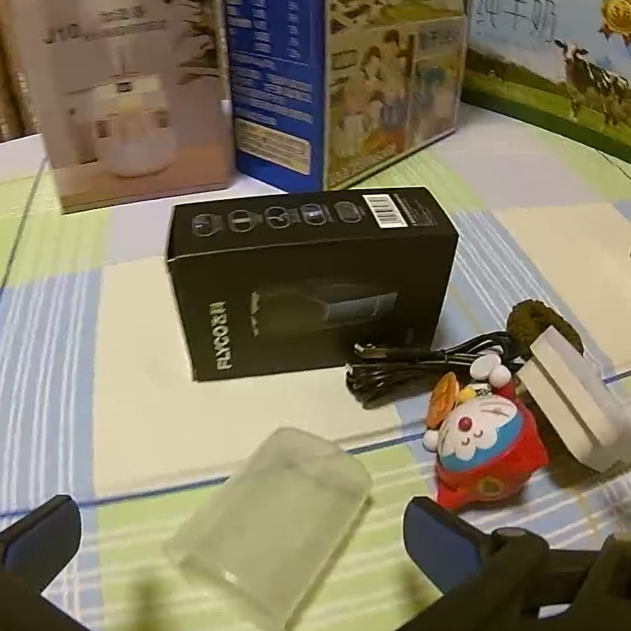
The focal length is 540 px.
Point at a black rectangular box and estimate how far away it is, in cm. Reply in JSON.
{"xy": [279, 283], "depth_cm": 22.6}
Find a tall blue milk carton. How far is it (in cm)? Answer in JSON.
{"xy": [347, 18], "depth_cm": 28.3}
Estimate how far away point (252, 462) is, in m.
0.23
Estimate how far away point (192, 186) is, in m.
0.39
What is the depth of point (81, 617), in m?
0.19
